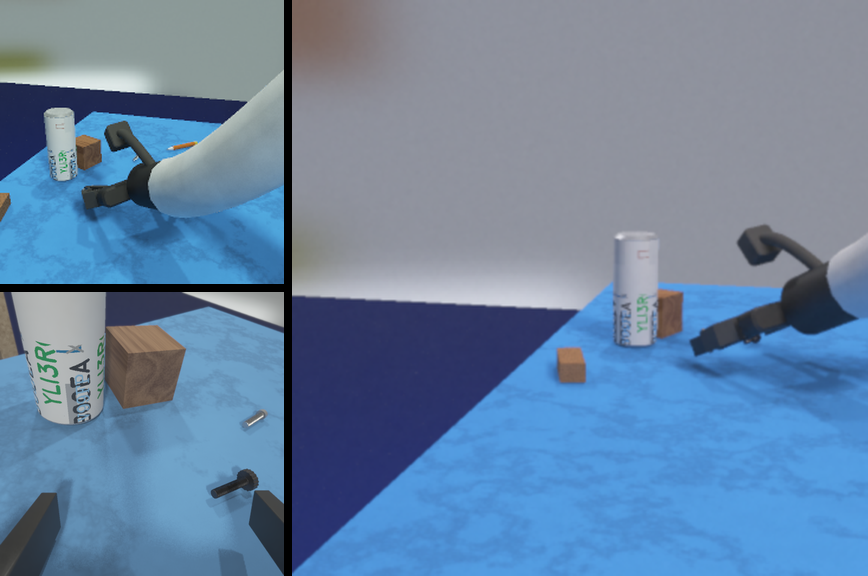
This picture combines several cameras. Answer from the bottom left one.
Of the block at (142, 364) and the can at (63, 352), the camera is closer to the can.
The segment joining the block at (142, 364) and point (18, 514) has a length of 132 millimetres.
Between the bolt at (242, 480) and point (226, 351), the one that comes first in depth is the bolt at (242, 480).
The distance from the camera to point (109, 332) is 199 millimetres.
Looking through the camera, point (18, 514) is about 129 millimetres away.
Taking depth into account, the bolt at (242, 480) and the can at (63, 352) are 138 millimetres apart.
The z-distance from the camera to point (20, 509) is 131 millimetres.
